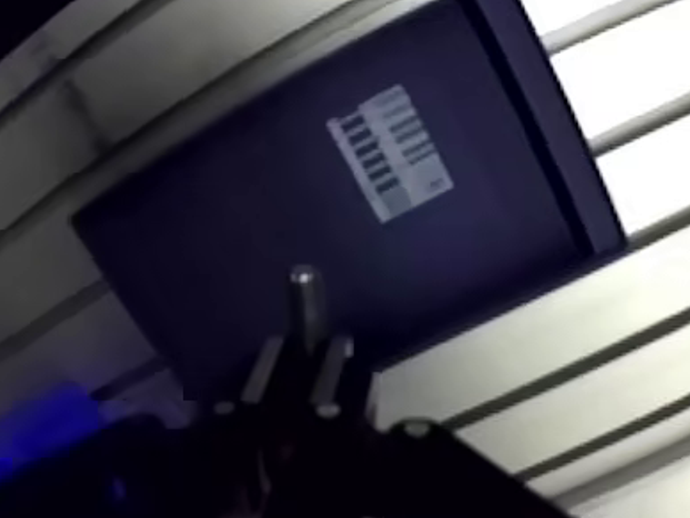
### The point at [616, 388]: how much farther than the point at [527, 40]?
8.2cm

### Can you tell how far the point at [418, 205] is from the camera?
29.4cm

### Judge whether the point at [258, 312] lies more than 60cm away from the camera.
No

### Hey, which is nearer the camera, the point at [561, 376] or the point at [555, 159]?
The point at [555, 159]

